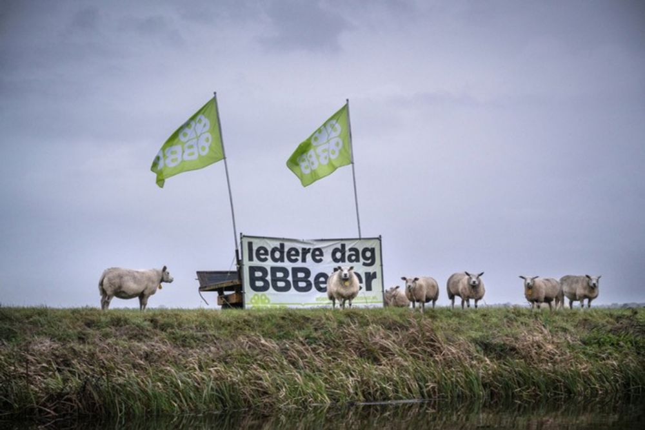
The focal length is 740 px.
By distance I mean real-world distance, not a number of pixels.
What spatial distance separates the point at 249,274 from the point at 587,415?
1235 centimetres

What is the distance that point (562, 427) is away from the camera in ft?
53.2

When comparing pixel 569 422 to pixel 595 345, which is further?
pixel 595 345

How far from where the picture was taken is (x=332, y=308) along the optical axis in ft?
81.5

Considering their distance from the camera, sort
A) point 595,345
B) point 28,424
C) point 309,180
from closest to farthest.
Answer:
point 28,424 < point 595,345 < point 309,180

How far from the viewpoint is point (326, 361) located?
19469 mm

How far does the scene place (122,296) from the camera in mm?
25266

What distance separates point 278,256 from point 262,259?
63 cm

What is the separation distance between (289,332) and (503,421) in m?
6.97

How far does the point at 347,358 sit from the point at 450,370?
271 centimetres

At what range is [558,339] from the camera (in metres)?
21.5

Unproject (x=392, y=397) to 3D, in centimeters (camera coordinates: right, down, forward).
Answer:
(176, 458, 1864)

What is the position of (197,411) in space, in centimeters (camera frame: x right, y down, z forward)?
(-291, 458, 1728)

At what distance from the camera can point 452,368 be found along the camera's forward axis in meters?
19.4

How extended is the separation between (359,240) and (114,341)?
10885mm

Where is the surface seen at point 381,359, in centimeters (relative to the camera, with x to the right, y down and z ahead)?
(156, 382, 1956)

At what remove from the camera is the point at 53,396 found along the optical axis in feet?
53.5

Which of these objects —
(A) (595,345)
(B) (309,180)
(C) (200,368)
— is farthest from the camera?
(B) (309,180)

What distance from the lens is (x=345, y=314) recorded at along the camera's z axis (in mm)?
22953

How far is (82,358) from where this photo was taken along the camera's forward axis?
17938 mm

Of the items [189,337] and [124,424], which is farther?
[189,337]

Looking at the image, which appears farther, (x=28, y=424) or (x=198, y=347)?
(x=198, y=347)

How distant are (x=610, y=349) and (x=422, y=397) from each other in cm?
633
